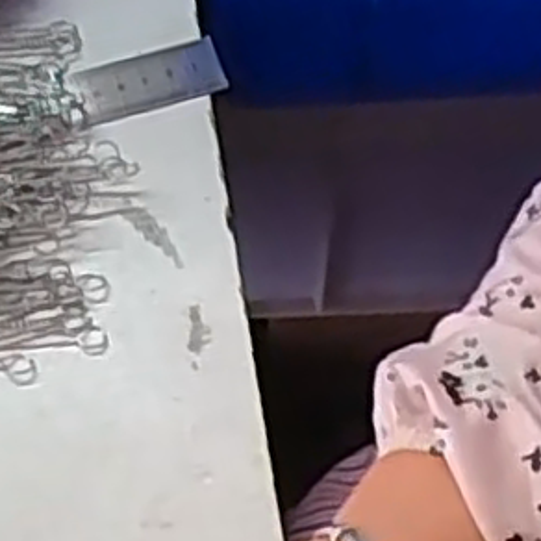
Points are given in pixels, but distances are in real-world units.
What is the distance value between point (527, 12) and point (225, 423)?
0.803 ft

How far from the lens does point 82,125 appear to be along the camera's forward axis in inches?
17.98

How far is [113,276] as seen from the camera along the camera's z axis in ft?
1.401

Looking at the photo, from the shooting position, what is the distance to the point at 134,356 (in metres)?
0.415

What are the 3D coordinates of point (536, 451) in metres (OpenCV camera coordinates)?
(0.068, 0.047, 0.319)

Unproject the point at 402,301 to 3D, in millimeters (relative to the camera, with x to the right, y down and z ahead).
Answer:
(84, 20, 782)

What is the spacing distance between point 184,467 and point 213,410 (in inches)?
0.88

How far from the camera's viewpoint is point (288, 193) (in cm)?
65.8

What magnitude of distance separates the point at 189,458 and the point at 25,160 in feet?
0.426

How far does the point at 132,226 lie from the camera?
0.438 m

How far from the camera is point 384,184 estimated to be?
2.180 feet

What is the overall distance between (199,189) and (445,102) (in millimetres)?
171

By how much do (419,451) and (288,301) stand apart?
1.435 ft

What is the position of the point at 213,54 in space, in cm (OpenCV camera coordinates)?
(-2.3, -8.5, 47.8)

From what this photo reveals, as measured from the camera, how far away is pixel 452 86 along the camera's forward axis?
564 mm

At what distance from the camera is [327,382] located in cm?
115.1

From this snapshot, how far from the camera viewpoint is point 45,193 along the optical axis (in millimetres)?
437
